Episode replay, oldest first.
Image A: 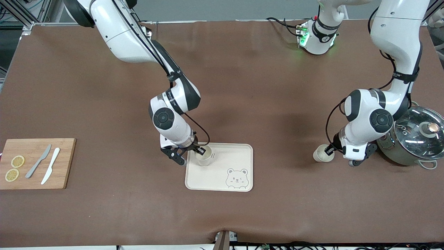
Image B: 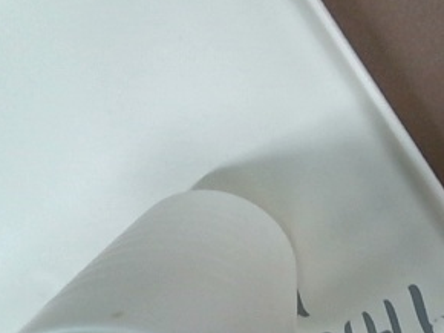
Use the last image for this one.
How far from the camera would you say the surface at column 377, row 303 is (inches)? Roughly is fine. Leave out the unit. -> 8
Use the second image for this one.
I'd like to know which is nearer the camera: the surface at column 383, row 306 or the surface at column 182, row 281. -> surface at column 182, row 281
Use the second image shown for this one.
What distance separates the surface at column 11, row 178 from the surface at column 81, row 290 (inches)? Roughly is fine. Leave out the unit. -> 5
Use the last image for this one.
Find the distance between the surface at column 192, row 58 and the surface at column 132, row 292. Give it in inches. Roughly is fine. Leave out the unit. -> 4
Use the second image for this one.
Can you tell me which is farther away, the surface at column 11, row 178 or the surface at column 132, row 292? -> surface at column 11, row 178
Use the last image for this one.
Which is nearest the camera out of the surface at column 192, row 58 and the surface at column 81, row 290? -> surface at column 81, row 290
